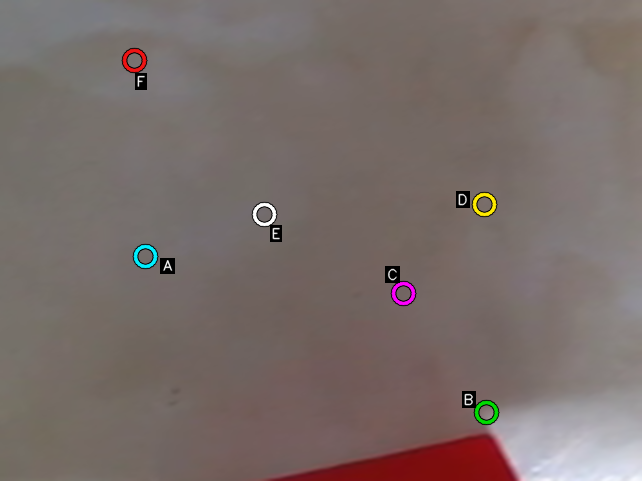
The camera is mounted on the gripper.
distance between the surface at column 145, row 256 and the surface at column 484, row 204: 0.037 m
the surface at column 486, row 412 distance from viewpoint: 0.112 m
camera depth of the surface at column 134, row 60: 0.099 m
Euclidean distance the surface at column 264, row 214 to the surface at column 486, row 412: 0.035 m
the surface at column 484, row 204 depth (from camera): 0.106 m
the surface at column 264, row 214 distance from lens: 0.104 m
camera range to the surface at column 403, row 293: 0.108 m
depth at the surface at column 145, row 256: 0.104 m
